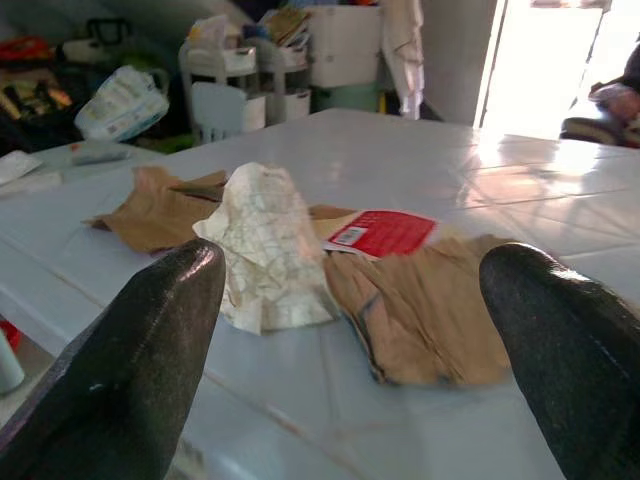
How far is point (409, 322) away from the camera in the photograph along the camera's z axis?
0.244 meters

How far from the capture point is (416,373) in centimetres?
22.0

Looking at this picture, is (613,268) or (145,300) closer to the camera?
(145,300)

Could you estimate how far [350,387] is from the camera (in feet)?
0.740

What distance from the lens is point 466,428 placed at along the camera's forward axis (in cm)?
20.4

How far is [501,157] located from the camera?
0.644 m

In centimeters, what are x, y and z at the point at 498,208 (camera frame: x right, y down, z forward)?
(20.0, -2.8, 45.5)

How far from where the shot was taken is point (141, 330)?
2.46 inches

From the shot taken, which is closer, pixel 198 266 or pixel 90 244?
pixel 198 266

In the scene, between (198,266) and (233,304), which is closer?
(198,266)

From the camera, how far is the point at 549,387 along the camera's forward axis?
2.98 inches

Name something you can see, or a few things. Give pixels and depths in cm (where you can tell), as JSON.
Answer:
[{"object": "crumpled white paper wad", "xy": [268, 248], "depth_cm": 31.2}, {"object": "pale square bench", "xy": [420, 141]}]

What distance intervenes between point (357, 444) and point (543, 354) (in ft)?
0.479

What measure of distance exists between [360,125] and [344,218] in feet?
1.764

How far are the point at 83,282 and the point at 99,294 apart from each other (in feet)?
0.083

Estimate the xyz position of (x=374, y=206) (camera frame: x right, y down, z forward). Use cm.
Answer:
(6.0, -3.0, 44.8)

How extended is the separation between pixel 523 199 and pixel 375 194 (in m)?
0.176

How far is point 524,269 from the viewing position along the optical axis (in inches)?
3.35
